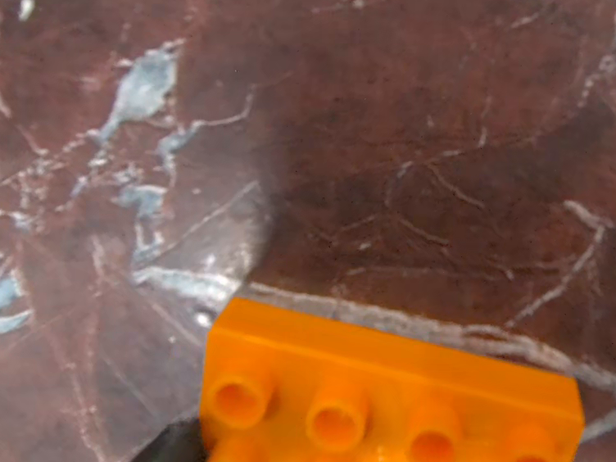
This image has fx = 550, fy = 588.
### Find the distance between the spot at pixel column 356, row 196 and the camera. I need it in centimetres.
9.5 centimetres.

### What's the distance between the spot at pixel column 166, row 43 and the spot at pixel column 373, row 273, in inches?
1.9 inches.

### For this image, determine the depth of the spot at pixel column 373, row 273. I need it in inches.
3.9 inches.

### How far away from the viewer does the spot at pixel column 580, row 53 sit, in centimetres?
7.5 centimetres.

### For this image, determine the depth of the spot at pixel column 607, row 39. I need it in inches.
2.9 inches.

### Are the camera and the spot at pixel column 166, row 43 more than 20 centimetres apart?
No.

